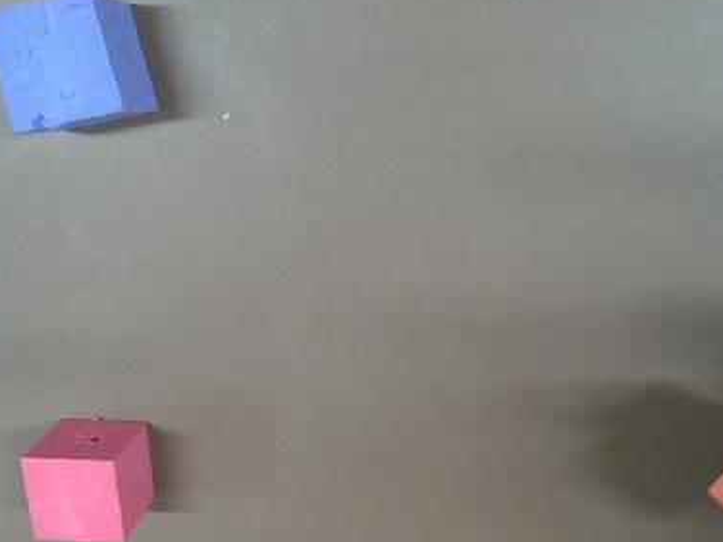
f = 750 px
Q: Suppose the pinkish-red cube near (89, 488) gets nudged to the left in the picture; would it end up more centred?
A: No.
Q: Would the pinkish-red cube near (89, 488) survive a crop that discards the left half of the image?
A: No.
